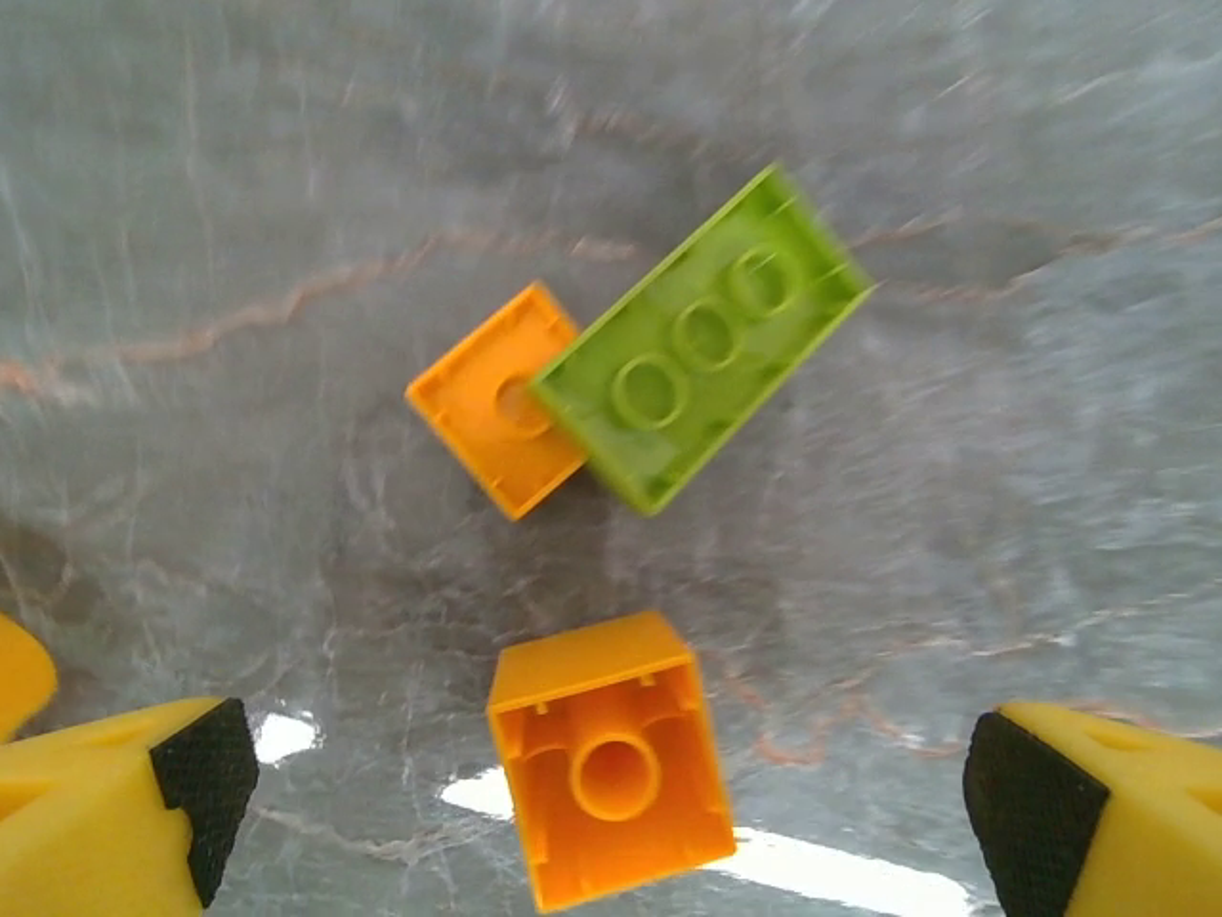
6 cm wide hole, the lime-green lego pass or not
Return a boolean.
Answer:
true
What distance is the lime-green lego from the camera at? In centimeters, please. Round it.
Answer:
~13 cm
